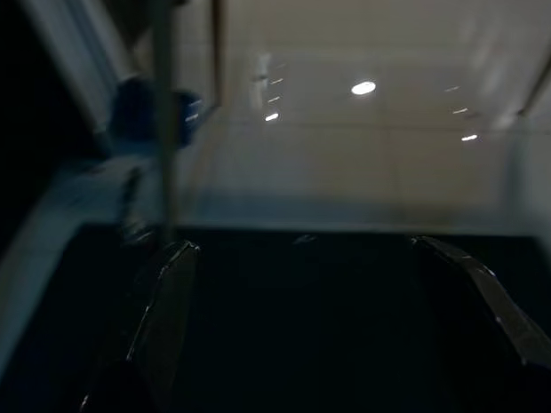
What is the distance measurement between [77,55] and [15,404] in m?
0.86

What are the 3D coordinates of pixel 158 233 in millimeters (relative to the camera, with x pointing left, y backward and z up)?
(316, -996, -72)

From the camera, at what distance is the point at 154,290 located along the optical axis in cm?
8.0

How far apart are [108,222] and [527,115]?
1419 mm

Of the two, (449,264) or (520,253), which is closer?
(449,264)

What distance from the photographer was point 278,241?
0.98 meters

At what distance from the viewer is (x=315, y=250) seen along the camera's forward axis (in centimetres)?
95.6

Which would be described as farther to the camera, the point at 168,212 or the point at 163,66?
the point at 168,212

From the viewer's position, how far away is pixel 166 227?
0.92 meters

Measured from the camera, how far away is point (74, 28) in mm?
989

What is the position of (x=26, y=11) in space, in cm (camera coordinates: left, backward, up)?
(59.0, -87.3, 46.3)

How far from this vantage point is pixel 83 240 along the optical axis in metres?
0.99

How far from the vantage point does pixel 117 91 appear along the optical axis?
3.920 ft

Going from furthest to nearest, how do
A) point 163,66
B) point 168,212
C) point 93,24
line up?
1. point 93,24
2. point 168,212
3. point 163,66

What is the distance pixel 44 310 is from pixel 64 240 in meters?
0.19

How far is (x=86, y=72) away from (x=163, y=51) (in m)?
0.57

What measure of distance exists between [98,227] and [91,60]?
48.7 centimetres

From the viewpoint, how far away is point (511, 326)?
0.07 m

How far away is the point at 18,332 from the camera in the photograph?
0.86 m

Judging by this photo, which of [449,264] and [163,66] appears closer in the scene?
[449,264]

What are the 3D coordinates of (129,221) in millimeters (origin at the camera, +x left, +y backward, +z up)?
(404, -1017, -42)

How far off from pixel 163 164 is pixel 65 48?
0.48 meters

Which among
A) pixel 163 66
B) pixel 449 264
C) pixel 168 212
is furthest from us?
pixel 168 212
